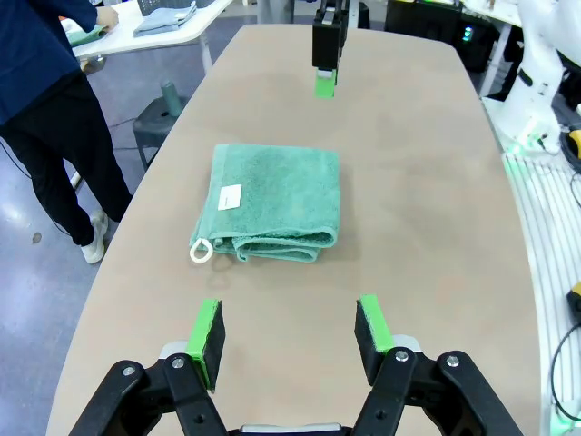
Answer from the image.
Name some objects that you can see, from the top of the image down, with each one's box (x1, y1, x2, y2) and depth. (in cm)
1. blue folded towel: [133, 1, 196, 37]; 90.6 cm
2. green towel: [66, 25, 105, 47]; 94.4 cm
3. gray stool: [133, 96, 188, 170]; 128.2 cm
4. green towel: [190, 144, 340, 263]; 41.2 cm
5. white shoe: [81, 210, 108, 264]; 137.5 cm

